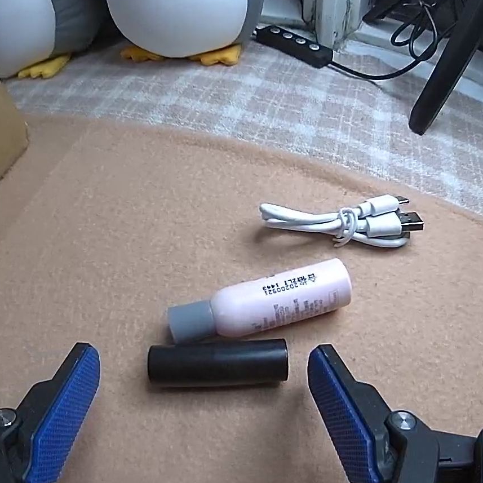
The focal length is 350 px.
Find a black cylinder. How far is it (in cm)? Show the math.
Position in the image: (221, 362)
Edge pixels: (148, 367), (288, 360)
Size in the image = √((288 − 148)² + (367 − 360)²) = 140 px
Actual size ≈ 5.2 cm
Depth = focal length × actual size ÷ size in the image = 350 × 5.2 ÷ 140 = 13.0 cm
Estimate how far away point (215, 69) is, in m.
0.242
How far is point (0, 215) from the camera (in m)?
0.192
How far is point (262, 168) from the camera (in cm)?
18.2
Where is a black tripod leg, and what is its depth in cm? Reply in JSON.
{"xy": [459, 60], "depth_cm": 14.4}
